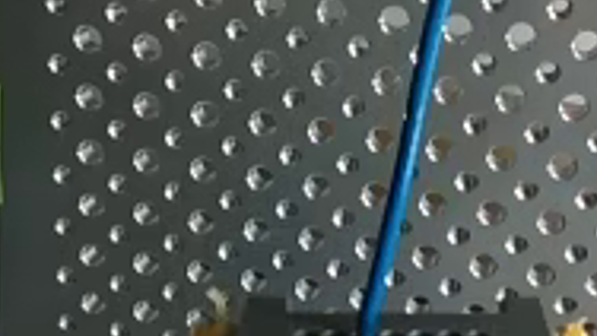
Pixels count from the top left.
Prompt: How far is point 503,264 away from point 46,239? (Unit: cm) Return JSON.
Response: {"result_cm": 16.5}

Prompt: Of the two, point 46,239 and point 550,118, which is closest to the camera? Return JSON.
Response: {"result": "point 550,118"}

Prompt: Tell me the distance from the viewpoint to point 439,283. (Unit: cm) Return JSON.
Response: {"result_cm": 32.9}

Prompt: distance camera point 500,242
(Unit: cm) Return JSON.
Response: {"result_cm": 31.8}

